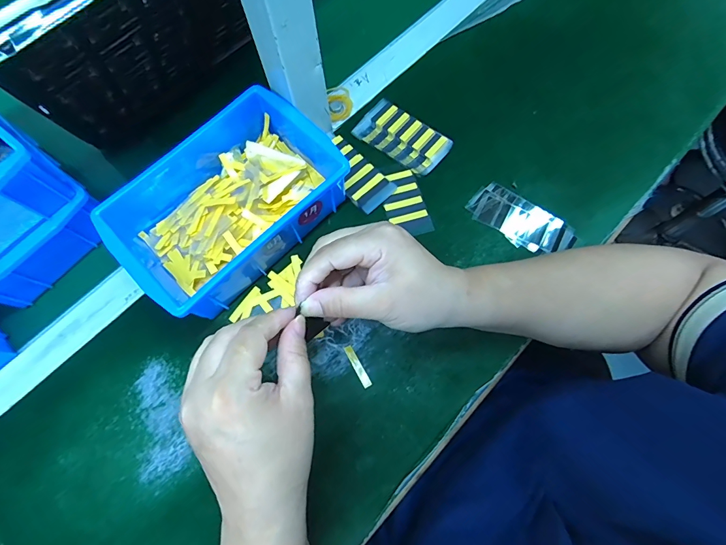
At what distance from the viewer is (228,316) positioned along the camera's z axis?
35.2cm

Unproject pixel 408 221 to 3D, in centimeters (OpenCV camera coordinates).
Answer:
(4.7, -5.3, 37.7)

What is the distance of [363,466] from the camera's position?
30.2 cm

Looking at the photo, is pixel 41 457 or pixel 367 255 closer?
pixel 367 255

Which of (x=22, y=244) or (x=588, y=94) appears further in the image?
(x=588, y=94)

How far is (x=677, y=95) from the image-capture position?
419mm

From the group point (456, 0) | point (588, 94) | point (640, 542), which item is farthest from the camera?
point (456, 0)

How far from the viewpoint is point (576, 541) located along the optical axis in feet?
0.630

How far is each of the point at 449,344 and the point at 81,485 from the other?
335 mm

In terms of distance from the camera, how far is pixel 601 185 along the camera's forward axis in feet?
1.264

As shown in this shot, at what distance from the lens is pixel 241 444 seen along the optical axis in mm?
183

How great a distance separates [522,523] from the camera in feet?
0.692

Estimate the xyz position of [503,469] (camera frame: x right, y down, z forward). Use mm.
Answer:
(92, 129, 241)

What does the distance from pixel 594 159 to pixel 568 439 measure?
30.8 cm

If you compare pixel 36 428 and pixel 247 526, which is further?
pixel 36 428

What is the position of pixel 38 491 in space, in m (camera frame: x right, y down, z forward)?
(-0.270, 0.182, 0.306)

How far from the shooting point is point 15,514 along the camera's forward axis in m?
0.301

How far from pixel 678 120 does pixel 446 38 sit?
279mm

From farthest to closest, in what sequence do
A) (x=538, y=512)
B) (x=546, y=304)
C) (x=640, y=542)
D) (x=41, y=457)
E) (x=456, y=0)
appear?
(x=456, y=0) → (x=41, y=457) → (x=546, y=304) → (x=538, y=512) → (x=640, y=542)

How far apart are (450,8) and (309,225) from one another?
36.0cm

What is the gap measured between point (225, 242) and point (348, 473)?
0.231 m

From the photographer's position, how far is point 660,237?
1.084m

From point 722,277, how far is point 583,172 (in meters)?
0.164
